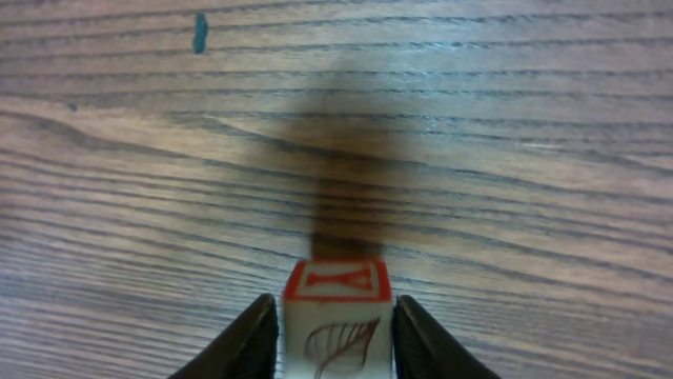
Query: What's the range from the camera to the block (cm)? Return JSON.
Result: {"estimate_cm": 8.8}
